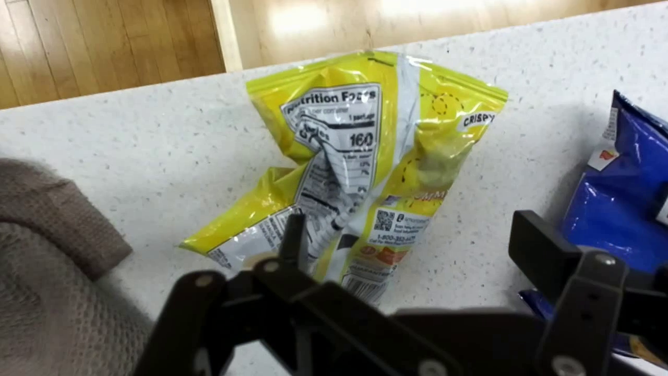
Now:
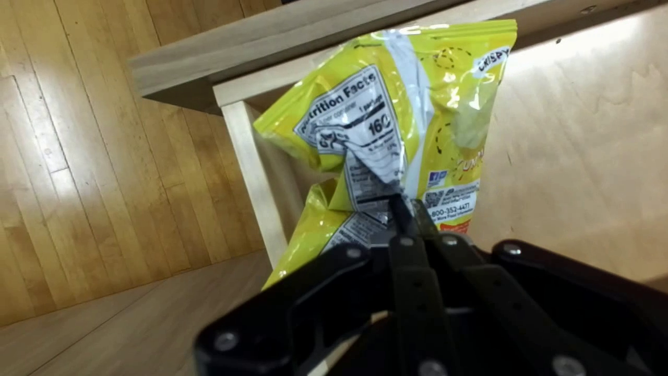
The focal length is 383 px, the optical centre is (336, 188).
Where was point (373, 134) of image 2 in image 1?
moved
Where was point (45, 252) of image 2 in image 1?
[1, 87]
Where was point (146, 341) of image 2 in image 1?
hidden
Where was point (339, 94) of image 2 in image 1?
moved
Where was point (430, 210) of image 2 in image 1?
moved
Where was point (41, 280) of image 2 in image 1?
out of view
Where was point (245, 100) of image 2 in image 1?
out of view
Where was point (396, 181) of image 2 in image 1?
moved
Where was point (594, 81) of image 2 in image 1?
out of view
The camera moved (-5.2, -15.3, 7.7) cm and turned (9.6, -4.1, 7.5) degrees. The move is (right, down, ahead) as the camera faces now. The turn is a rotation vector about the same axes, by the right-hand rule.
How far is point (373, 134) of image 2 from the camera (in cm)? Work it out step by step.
In image 1: it moved, so can't triangulate
Depth by eye ≈ 15.1 cm
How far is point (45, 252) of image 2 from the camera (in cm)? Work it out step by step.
In image 1: (1, 87)
Lens distortion: small
Without the rotation = (1, 87) rotated by (-9.6, 4.1, -7.5) degrees = (47, 196)
Disparity in y = 196 - 252 = -56 px
Pixels from centre = 196 - 188 = 8 px
Depth = (focal length * move down - pixels from centre * move ahead) / disparity = (383 * (-15.3) - 8 * 7.7) / (-56) = (-5859.9 - 61.6) / (-56) = -5921.5 / (-56) = 105.7 cm
